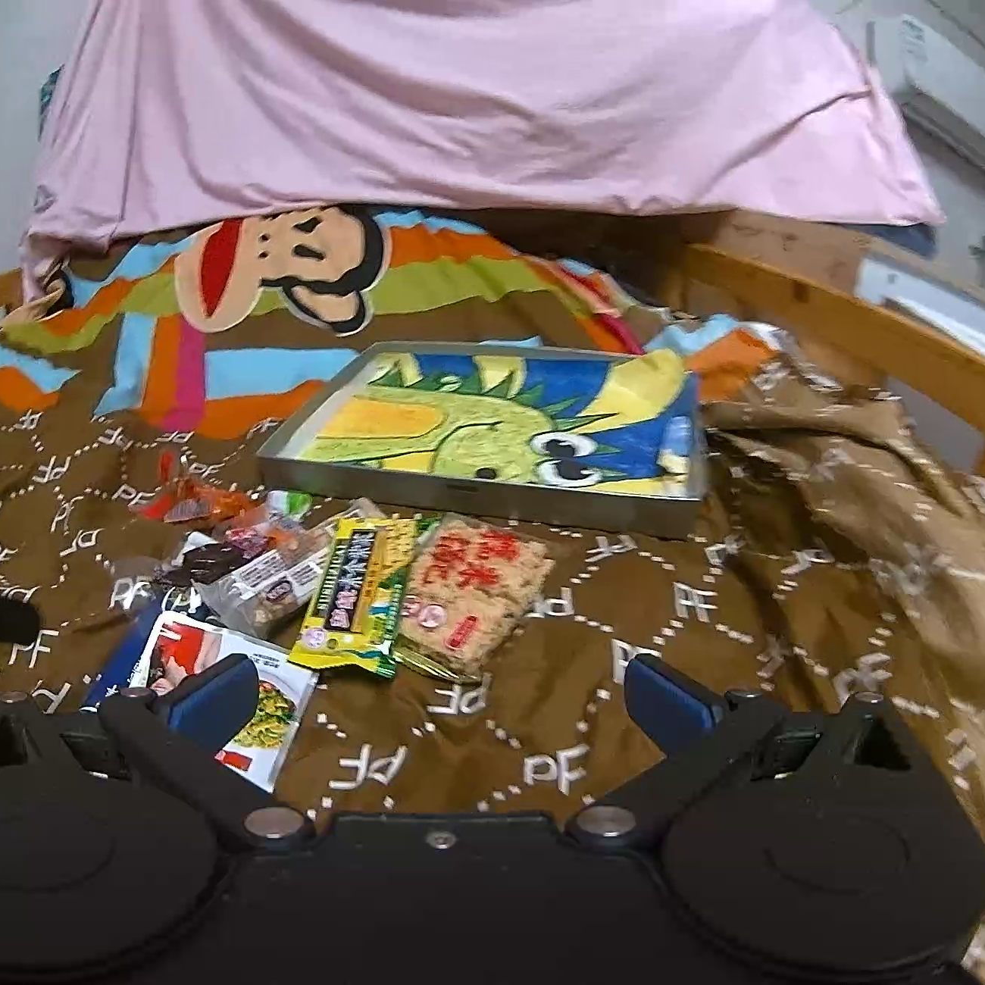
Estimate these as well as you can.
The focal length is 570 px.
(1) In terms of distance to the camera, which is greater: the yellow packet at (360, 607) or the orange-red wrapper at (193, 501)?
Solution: the orange-red wrapper
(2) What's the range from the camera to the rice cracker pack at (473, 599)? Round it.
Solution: approx. 31 centimetres
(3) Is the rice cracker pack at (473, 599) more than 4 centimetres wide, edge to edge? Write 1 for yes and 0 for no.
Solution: 1
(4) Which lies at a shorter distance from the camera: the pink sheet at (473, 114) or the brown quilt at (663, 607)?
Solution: the brown quilt
